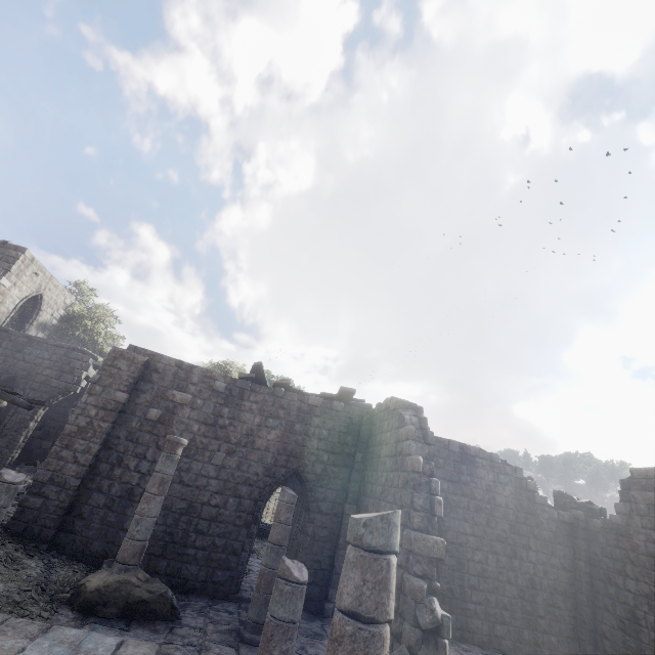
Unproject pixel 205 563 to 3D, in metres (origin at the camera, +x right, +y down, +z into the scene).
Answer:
(-3.95, 7.61, 10.57)

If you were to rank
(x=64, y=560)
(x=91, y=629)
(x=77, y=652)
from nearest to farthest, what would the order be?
(x=77, y=652), (x=91, y=629), (x=64, y=560)

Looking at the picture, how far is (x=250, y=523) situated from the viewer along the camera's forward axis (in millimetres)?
11281

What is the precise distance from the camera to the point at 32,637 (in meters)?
5.42

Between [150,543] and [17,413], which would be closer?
[150,543]

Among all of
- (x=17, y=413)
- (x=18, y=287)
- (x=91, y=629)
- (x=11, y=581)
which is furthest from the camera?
(x=18, y=287)

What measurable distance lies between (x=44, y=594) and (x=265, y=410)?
7.34m

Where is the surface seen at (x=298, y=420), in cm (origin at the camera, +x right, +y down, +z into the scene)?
(-116, 369, 1305)

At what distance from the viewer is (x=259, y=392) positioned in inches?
520

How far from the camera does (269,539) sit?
28.7 feet

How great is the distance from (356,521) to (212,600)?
9.99 m

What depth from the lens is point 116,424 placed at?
1155 cm

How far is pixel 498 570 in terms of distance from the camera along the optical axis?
487 inches

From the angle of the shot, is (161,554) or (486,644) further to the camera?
(486,644)

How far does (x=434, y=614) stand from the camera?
6.41 metres

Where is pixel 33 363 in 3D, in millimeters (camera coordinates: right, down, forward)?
(-15947, 1969, 17750)

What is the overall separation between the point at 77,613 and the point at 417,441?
28.8ft

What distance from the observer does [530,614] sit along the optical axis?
473 inches

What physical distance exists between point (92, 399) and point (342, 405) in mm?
9088

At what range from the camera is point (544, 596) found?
12344 millimetres

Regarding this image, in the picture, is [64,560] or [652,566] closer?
[64,560]

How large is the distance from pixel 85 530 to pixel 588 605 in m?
17.9

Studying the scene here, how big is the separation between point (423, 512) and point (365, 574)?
5.70 metres
